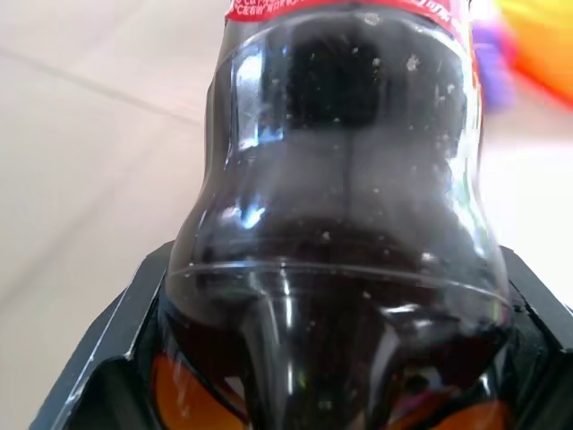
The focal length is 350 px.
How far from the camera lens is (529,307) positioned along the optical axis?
0.209 feet

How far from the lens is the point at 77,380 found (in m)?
0.055

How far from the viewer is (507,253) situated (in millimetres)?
74

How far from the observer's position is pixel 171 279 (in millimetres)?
67

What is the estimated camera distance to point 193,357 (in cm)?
6.1

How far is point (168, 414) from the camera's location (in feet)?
0.207

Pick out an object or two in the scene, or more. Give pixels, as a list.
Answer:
- dark cola bottle [348, 178]

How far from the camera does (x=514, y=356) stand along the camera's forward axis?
0.064 meters

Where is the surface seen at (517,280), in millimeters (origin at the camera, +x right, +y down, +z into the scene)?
(47, 13, 69)

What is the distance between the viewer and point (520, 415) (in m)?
0.062

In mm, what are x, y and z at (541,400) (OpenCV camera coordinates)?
(44, 32, 59)
